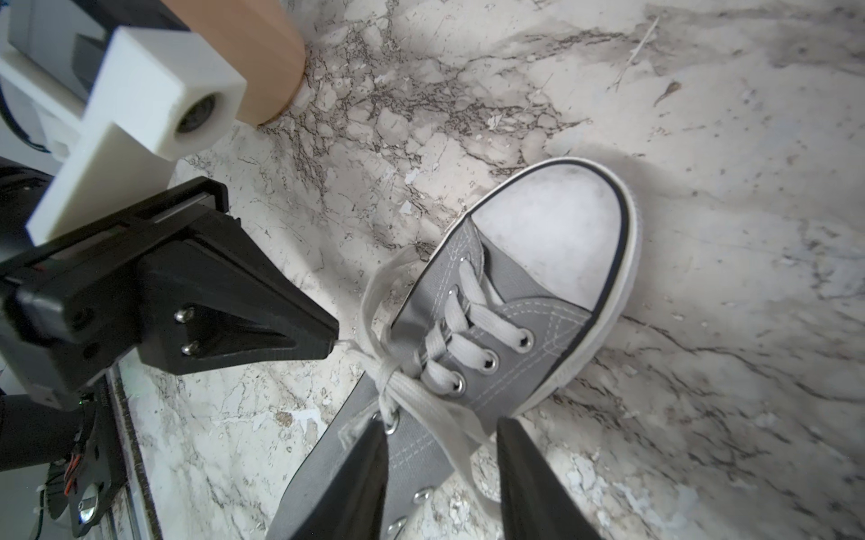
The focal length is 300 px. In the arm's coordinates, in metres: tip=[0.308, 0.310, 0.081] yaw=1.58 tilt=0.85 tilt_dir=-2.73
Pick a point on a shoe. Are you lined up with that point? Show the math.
Shoe: at (506, 317)
Where the gripper would land if it went straight down: (465, 426)
Error right in the image: about 0.018 m
Error up in the image: about 0.039 m
Image right, in the arm's axes = (cos(yaw), sin(yaw)) = (cos(1.58), sin(1.58)) = (-0.009, 1.000)
Image up, in the arm's axes = (-sin(yaw), cos(yaw)) = (-1.000, -0.009)
Move = error right * image right + error up * image up = 0.018 * (-0.009, 1.000) + 0.039 * (-1.000, -0.009) = (-0.039, 0.018) m
Target = tip + move = (0.308, 0.310) + (-0.039, 0.018) = (0.269, 0.328) m
Distance to move = sqrt((-0.039)^2 + 0.018^2) = 0.043 m
Lined up (within 0.02 m)? 0.043 >= 0.02, so no
